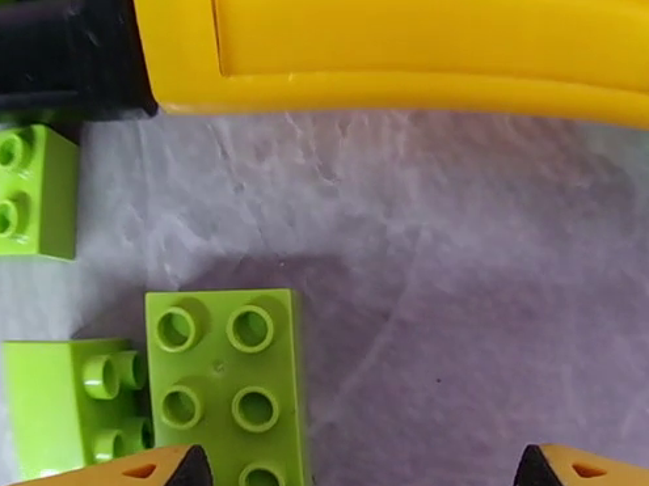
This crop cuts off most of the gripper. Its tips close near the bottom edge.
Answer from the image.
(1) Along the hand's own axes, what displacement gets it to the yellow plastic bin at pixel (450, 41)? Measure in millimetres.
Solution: 15 millimetres right, then 66 millimetres up, then 43 millimetres forward.
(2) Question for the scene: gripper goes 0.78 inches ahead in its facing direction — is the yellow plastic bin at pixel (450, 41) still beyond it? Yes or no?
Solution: Yes.
